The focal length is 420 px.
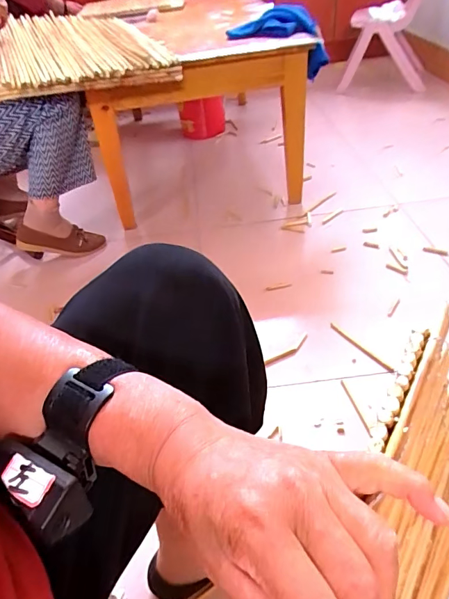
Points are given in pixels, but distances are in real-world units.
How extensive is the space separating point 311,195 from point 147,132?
2.848 feet

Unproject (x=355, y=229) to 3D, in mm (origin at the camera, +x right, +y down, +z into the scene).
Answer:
(352, -189, 1142)

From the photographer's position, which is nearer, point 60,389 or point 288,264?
point 60,389

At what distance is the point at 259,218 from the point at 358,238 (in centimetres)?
28.1

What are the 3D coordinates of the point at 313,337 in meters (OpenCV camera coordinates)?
(0.185, 0.078, 0.882)

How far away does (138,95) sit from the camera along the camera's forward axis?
3.331 ft

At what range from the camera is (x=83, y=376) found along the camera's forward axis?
0.870 feet

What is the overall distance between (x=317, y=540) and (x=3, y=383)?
0.684ft

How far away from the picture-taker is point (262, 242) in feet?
3.651

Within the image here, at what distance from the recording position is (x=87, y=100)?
3.259ft

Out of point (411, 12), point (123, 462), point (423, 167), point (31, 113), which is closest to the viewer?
point (123, 462)

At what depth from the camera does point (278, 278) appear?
3.319ft

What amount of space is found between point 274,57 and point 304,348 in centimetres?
68.9

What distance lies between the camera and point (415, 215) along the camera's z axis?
3.776ft

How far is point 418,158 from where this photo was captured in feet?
4.617

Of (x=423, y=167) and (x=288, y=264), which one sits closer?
(x=288, y=264)

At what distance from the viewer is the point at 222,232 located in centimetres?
120.5

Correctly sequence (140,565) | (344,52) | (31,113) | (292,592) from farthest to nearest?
(344,52)
(31,113)
(140,565)
(292,592)

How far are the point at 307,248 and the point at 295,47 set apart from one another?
0.466 meters

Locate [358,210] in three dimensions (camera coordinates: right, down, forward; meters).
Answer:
(0.383, -0.253, 1.209)

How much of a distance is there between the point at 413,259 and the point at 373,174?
1.321ft

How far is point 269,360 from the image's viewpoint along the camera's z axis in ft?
2.764

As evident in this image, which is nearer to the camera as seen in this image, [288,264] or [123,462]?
[123,462]
